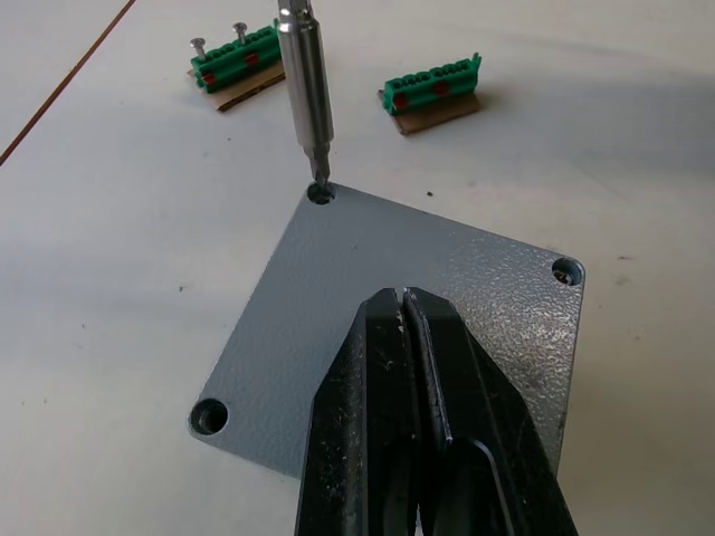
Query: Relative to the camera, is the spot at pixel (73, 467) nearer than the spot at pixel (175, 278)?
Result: Yes.
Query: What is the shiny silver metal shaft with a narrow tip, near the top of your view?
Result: It looks like a screwdriver bit in a metal bit holder.
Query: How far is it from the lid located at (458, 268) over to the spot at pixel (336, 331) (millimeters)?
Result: Approx. 34 mm.
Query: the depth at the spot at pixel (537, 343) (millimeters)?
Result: Approx. 98 mm.
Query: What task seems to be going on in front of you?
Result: A screw in a corner hole of the grey cover seems to be getting driven in or taken out.
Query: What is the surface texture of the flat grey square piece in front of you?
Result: It has a slightly bumpy, glossy, hammered-looking finish.
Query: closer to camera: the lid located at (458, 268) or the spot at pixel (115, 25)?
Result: The lid located at (458, 268).
